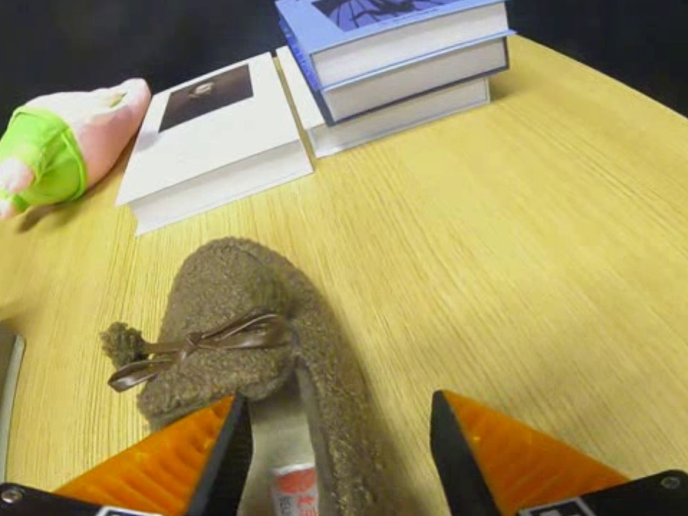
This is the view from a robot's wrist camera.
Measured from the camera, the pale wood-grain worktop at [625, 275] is 23 cm away.
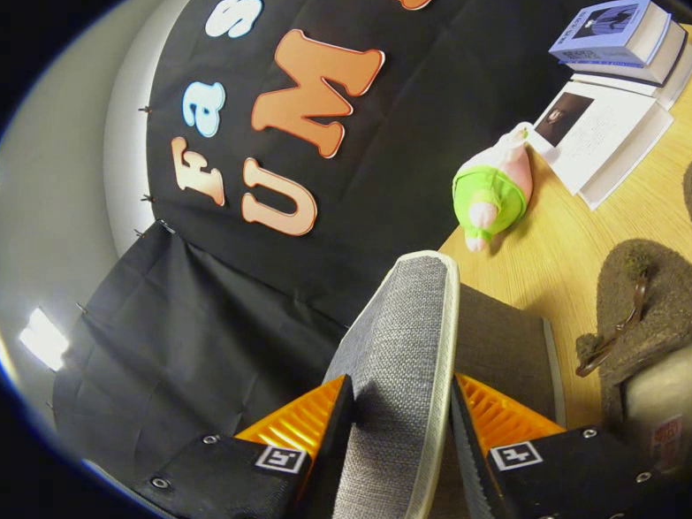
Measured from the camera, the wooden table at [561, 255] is 26 cm away.
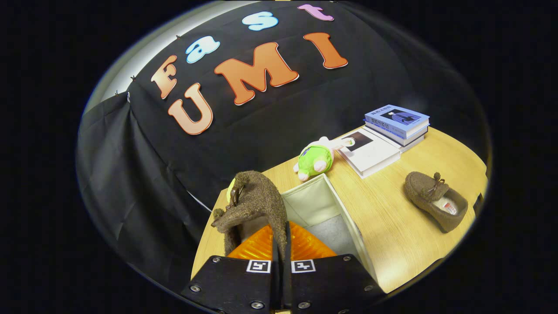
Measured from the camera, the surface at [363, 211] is 30 cm away.
